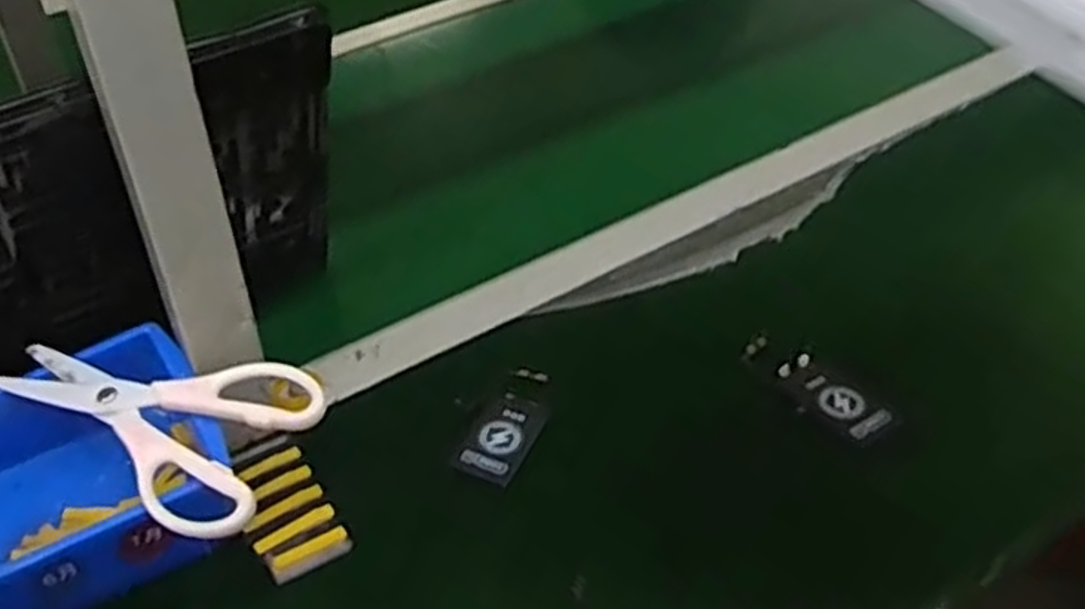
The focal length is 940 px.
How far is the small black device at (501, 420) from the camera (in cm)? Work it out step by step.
Endpoints: (540, 371), (475, 477)
True size ≈ 7.4 cm
Size in pixels = √((540 − 475)² + (477 − 371)²) = 124 px
Depth = focal length × true size / size in pixels = 940 × 7.4 / 124 = 56.1 cm
